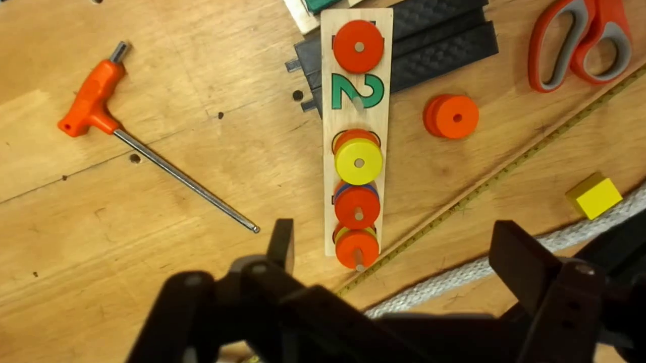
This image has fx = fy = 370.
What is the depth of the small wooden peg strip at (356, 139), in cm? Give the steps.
Real size: about 5.3 cm
Opposite edges: (323, 138), (387, 140)
Size in the image = sqrt((387 - 323)^2 + (140 - 138)^2) = 64 px
Distance from the camera = focal length * real size / size in the image = 370 * 5.3 / 64 = 30.6 cm
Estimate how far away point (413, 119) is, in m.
0.327
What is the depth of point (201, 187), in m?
0.342
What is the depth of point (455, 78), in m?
0.316
